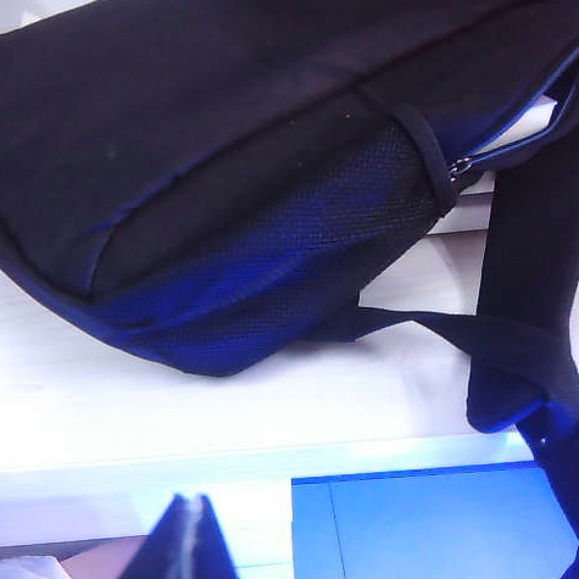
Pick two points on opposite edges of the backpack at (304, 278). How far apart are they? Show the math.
Real span ≈ 28.7 cm
Endpoints: (4, 272), (576, 285)
Span in the image = √((576 - 4)² + (285 - 272)²) = 572 px
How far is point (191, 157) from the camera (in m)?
0.246
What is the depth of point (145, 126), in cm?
26.4
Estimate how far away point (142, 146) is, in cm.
25.5
